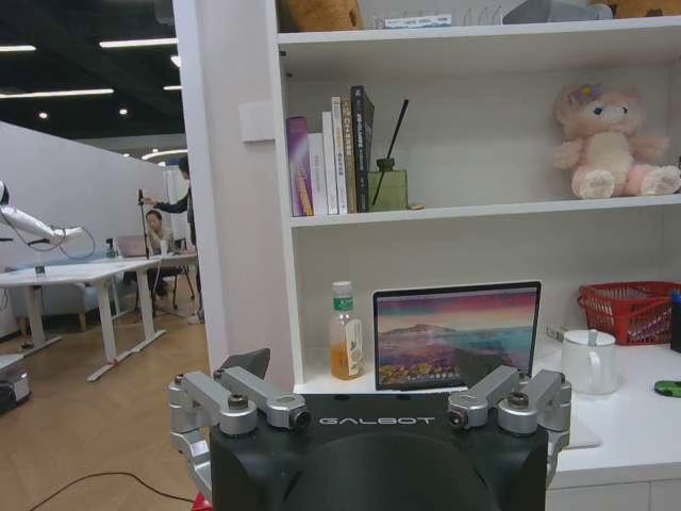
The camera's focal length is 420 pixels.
estimated depth of pixel (397, 353) (mm) = 760
line length the white mug at (587, 361) to pixel (652, 317) (mm) = 344
depth to pixel (39, 292) (mm) = 3779
pixel (336, 241) vs the white mug at (587, 361) nearer = white mug at (587, 361)
pixel (568, 355) depth from viewpoint (mm) = 766
depth offset pixel (652, 317) relative to pixel (429, 347) (mm) = 185
depth of pixel (386, 272) (mm) = 1085
